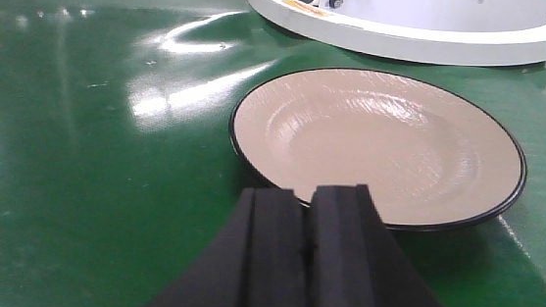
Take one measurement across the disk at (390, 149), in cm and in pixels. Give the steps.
True span ≈ 22.4 cm
Edges: (238, 105), (523, 188)
Apparent span = √((523 − 238)² + (188 − 105)²) = 297 px
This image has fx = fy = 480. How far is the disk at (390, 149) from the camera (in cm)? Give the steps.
Depth = focal length × true span ÷ apparent span = 480 × 22.4 ÷ 297 = 36.2 cm
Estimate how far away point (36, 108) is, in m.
0.439
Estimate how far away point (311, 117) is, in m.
0.423
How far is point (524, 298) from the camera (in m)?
0.290
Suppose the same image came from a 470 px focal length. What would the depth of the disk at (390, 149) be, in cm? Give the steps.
Depth = focal length × true span ÷ apparent span = 470 × 22.4 ÷ 297 = 35.4 cm
